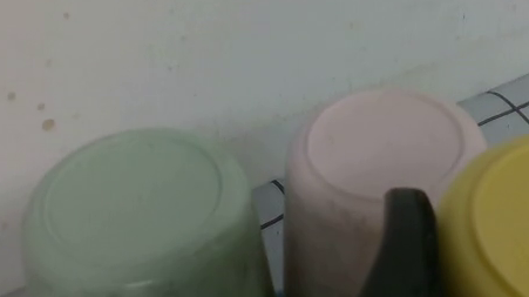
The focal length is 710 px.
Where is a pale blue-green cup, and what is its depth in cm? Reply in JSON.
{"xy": [147, 236], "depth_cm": 16.2}
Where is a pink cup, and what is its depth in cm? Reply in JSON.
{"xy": [368, 188], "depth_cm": 18.0}
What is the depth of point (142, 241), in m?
0.161
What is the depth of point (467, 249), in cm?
9.4
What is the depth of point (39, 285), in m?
0.157
